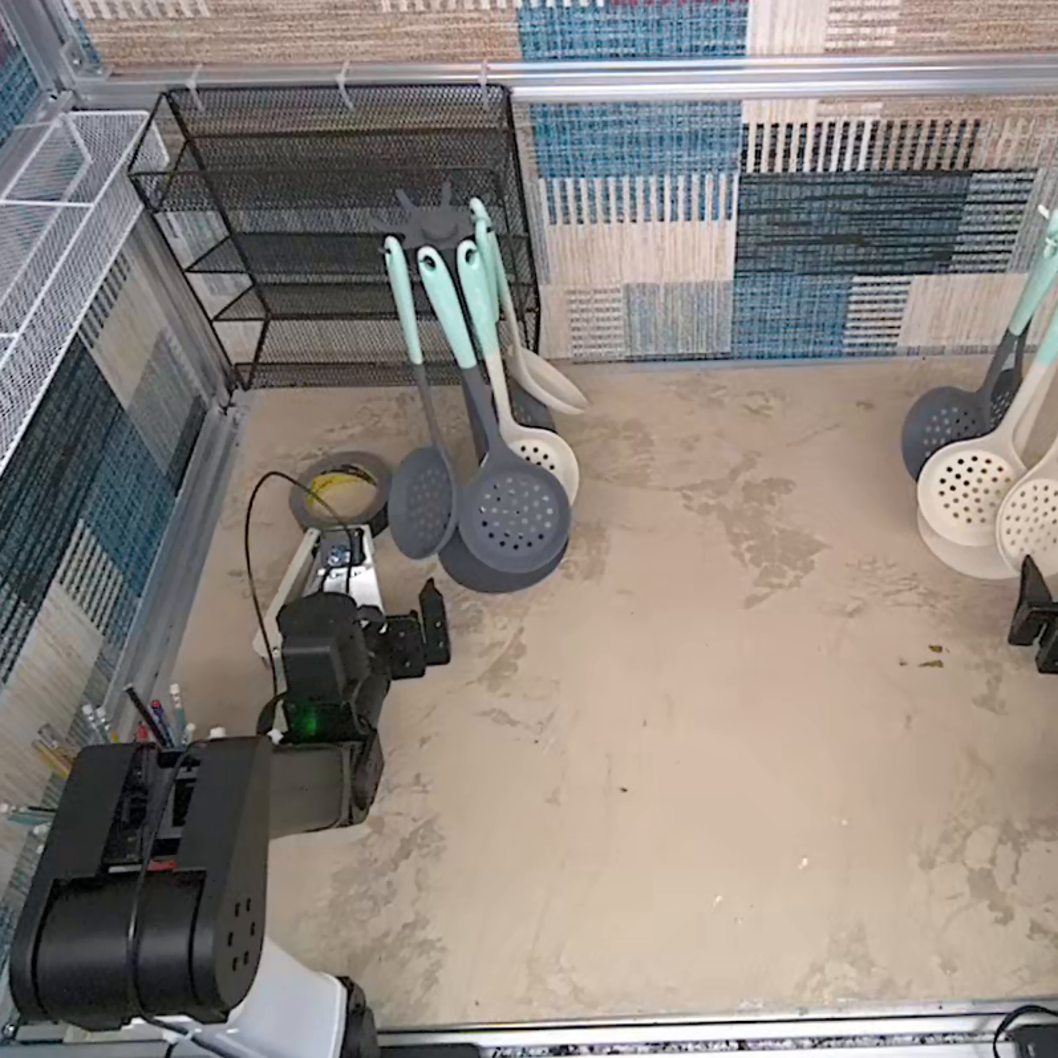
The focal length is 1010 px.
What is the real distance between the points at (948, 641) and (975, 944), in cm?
27.7
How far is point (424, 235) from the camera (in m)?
0.763
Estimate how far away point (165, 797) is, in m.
0.521
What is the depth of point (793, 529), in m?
1.083
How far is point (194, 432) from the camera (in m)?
1.232
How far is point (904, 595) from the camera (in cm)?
102.8
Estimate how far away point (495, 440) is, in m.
0.882
